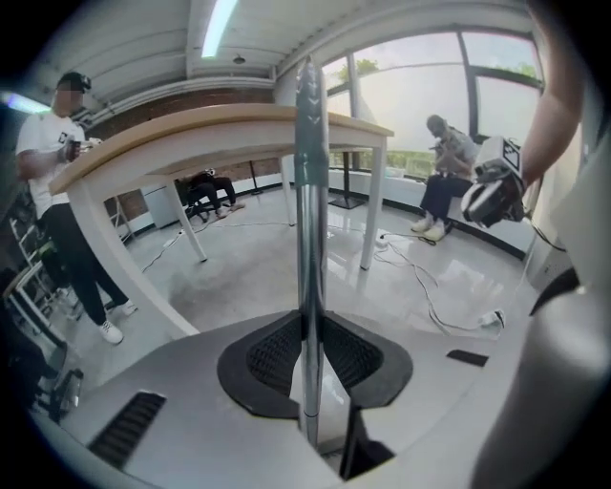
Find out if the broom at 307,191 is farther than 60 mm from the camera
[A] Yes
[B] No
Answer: A
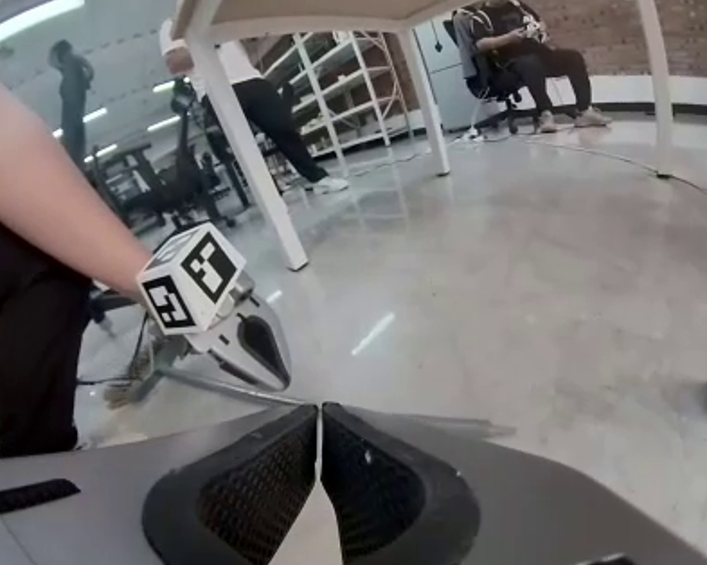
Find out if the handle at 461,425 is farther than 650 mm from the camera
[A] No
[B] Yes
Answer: A
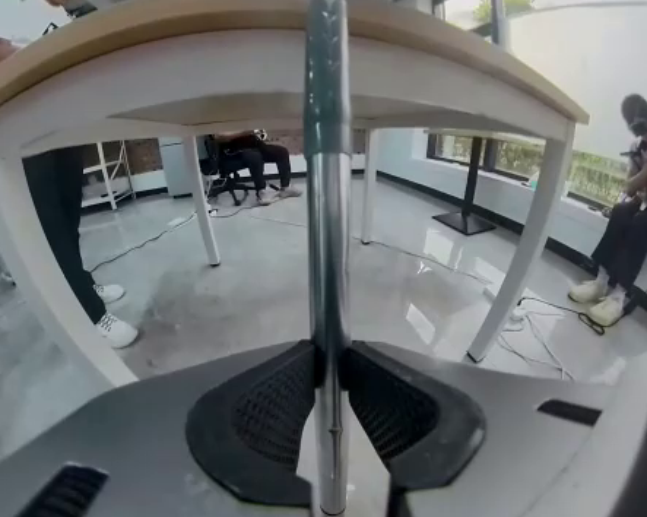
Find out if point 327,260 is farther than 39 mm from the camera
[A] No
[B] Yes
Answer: B
